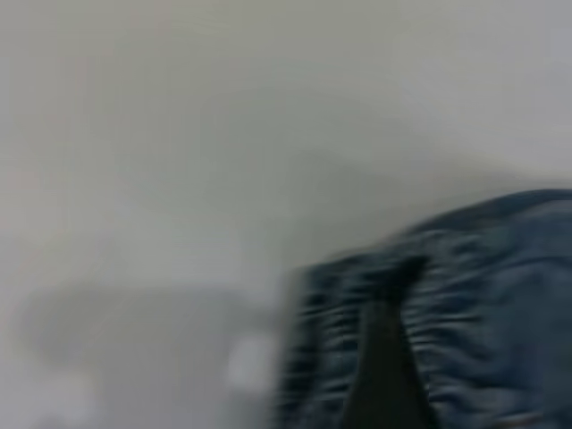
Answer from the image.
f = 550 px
I need the actual distance from the surface at (83, 179) to the surface at (61, 239), not the on-screen one. Tell me briefly.
0.029 m or so.
I need the actual distance from the surface at (113, 398) to the surface at (540, 148), not the on-screen one. Tell me briefly.
0.262 m or so.
I need the actual distance from the surface at (349, 77) to the surface at (505, 84), not the on-screen one. Tell me briefly.
0.097 m or so.
Which one is more distant from the lens: the surface at (113, 398) or the surface at (540, 148)? Answer in a sentence.
The more distant is the surface at (540, 148).
Give the depth of the surface at (83, 179) relative to the camera. Answer in a sentence.
Its depth is about 0.247 m.
